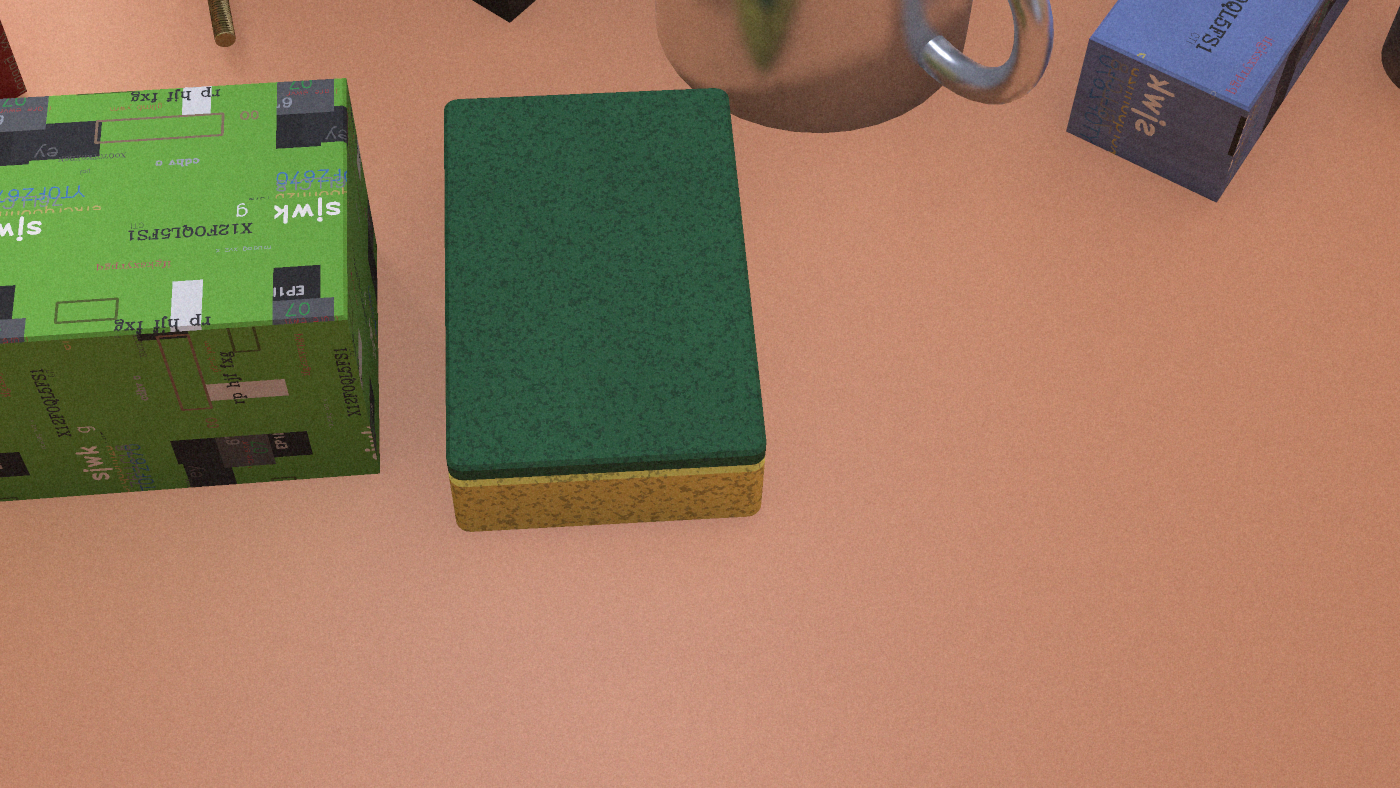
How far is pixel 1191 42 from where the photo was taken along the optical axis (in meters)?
0.537

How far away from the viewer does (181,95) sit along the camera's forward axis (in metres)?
0.484

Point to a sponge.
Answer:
(598, 312)

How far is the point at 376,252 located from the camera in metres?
0.540

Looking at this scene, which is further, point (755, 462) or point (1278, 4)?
point (1278, 4)

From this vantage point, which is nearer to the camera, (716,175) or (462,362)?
(462,362)

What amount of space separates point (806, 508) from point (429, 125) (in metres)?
0.158

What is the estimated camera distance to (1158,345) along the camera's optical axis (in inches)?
20.86

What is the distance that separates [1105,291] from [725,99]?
11.2 centimetres

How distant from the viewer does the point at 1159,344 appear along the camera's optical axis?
530 mm

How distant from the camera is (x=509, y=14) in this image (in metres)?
0.582

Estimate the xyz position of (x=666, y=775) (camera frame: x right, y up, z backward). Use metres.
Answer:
(-0.008, -0.086, -0.461)

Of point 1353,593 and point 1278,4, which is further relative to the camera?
point 1278,4

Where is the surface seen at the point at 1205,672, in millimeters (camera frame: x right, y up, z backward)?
(118, -65, -478)

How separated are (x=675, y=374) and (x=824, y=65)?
11.0 cm

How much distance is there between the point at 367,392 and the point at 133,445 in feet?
0.184

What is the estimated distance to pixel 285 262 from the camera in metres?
0.457

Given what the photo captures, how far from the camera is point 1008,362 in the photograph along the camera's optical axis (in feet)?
1.725
